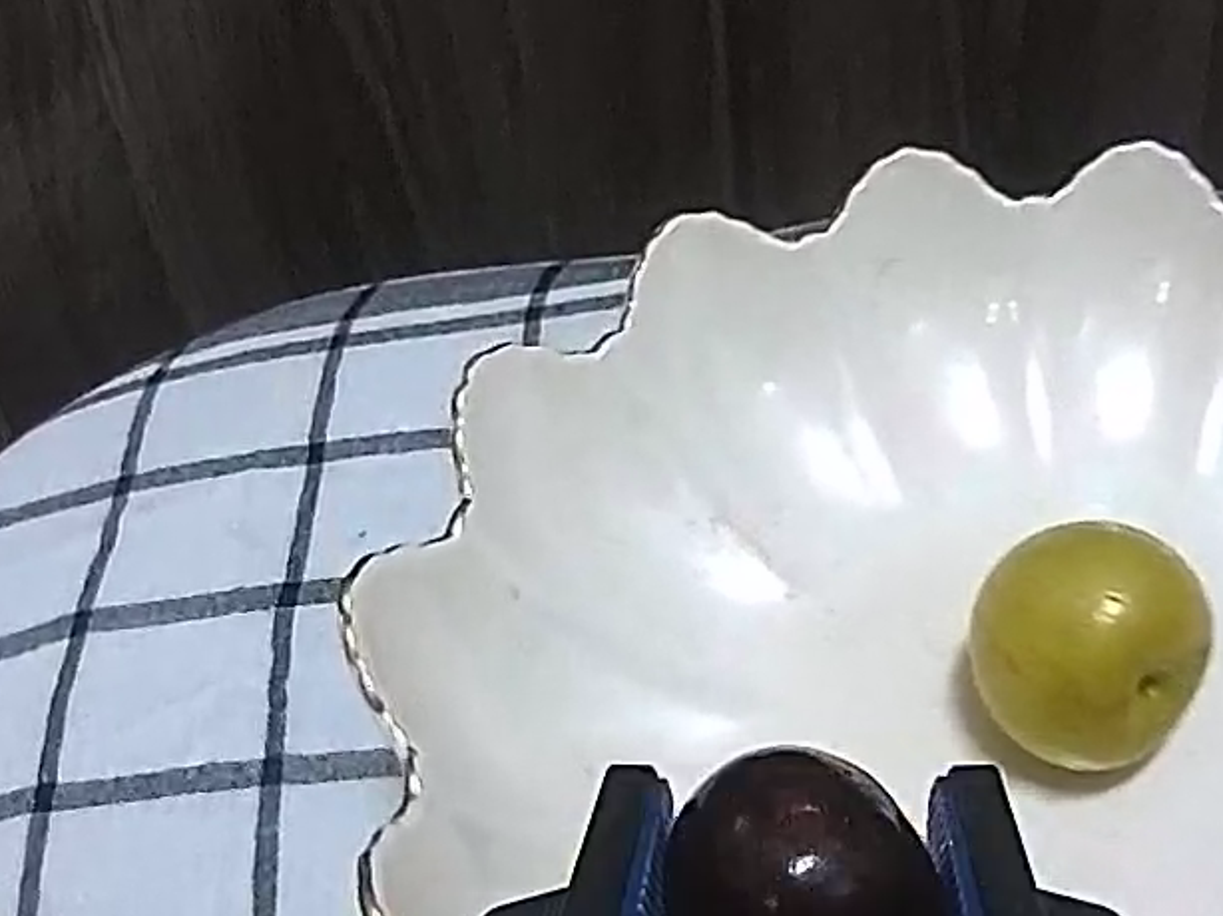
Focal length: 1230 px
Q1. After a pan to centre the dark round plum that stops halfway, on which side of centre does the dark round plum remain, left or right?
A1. right

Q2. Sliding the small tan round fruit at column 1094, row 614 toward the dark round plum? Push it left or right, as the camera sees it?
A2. left

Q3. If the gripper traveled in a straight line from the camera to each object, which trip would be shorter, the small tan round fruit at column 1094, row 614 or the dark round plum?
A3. the dark round plum

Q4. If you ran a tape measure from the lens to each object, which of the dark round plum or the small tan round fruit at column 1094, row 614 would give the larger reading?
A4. the small tan round fruit

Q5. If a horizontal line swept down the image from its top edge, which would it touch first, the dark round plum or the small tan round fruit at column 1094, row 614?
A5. the small tan round fruit

